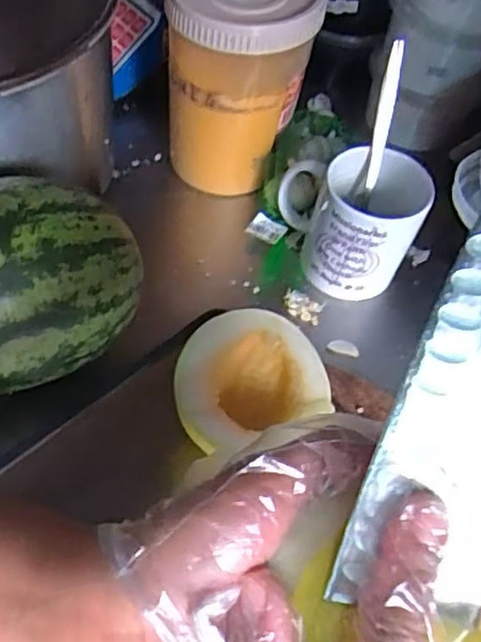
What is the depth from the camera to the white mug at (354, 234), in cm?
51.6
